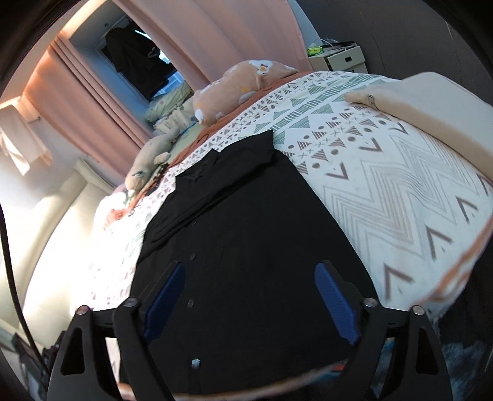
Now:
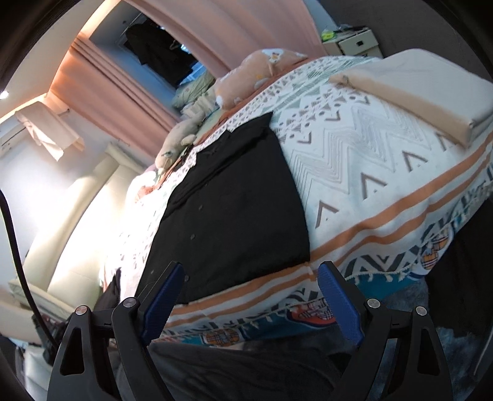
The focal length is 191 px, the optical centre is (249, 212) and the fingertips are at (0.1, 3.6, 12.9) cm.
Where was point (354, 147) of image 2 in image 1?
[413, 191]
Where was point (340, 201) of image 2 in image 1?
[415, 268]
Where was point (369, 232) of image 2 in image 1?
[437, 296]
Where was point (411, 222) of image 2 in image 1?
[465, 274]
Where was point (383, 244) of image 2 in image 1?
[441, 301]
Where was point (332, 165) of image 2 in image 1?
[390, 214]
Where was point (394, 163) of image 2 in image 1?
[453, 212]
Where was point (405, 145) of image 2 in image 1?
[457, 189]
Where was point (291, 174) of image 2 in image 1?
[336, 223]
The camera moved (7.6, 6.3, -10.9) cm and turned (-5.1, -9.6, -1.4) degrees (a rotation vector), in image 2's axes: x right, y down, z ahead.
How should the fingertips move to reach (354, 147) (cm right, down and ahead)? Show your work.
Match in image 1: (413, 191)
Lens distortion: too large to triangulate
Depth by eye ≈ 24.7 cm
Right of the camera ≈ 16.1 cm
Down from the camera ≈ -10.0 cm
Offset = (right, down, depth) − fingertips = (16.1, -10.0, 24.7) − (0.1, 3.6, 12.9) = (16.0, -13.6, 11.8) cm
Between the fingers? no
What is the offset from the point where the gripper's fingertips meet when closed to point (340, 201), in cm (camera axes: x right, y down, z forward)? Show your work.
Match in image 1: (415, 268)
Lens distortion: too large to triangulate
Depth by eye ≈ 22.2 cm
Right of the camera ≈ 11.5 cm
Down from the camera ≈ -1.4 cm
Offset = (right, down, depth) − fingertips = (11.5, -1.4, 22.2) − (0.1, 3.6, 12.9) = (11.4, -5.0, 9.3) cm
Between the fingers? no
